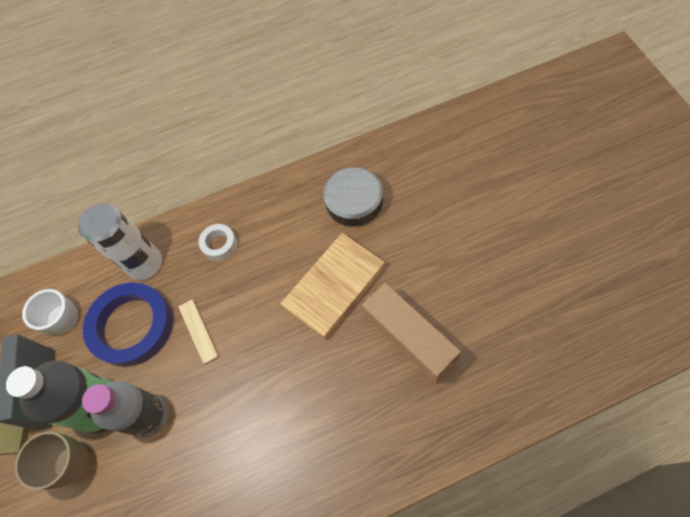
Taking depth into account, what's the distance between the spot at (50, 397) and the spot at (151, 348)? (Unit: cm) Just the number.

14.7

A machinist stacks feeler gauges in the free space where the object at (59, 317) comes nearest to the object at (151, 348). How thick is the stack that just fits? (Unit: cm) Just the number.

1.9

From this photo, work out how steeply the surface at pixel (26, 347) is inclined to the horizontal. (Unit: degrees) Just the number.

90

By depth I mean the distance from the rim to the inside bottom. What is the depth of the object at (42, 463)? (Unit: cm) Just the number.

6.0

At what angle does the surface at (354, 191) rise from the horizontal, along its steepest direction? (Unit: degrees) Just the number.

0

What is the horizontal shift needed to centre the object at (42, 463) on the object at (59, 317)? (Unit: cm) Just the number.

19.7

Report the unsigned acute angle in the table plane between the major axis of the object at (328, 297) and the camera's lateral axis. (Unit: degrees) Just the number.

51

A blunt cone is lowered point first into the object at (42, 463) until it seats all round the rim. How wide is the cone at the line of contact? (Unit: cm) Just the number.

5.7

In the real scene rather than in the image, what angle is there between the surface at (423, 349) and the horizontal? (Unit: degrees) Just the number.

0

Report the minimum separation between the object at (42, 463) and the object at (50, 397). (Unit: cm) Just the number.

0.8

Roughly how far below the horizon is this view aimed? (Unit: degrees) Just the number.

65

